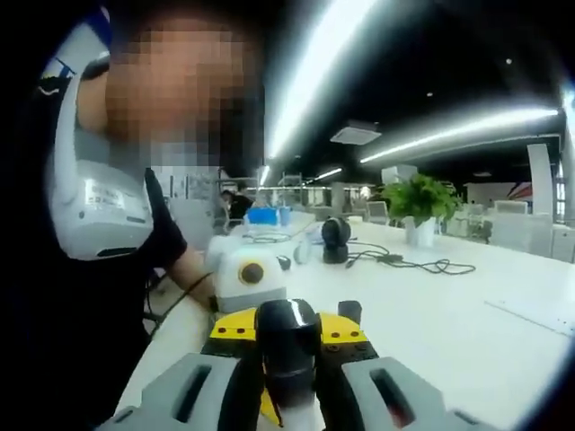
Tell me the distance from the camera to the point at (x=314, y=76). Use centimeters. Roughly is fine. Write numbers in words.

two hundred centimetres

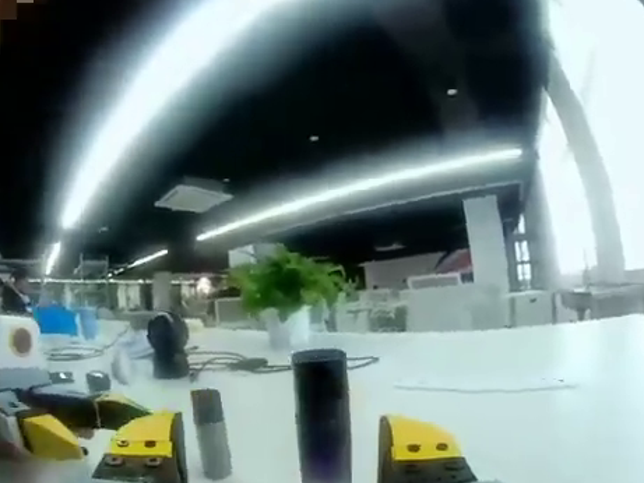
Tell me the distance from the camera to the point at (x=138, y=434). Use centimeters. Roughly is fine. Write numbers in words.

seven centimetres

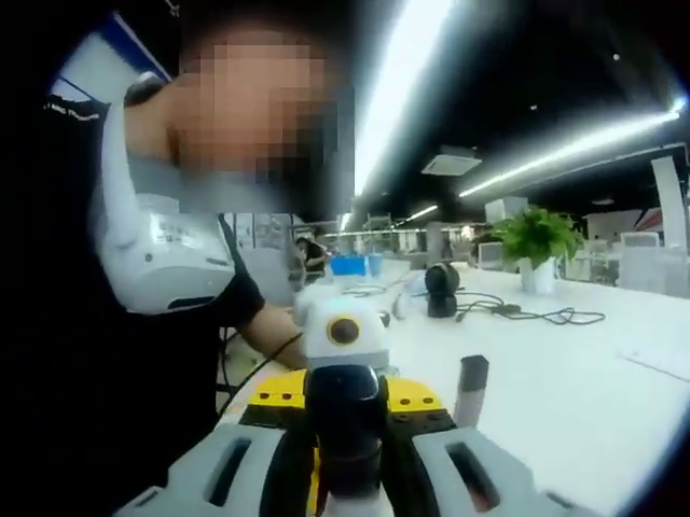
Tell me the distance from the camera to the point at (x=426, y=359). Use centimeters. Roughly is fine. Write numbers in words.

thirty-five centimetres

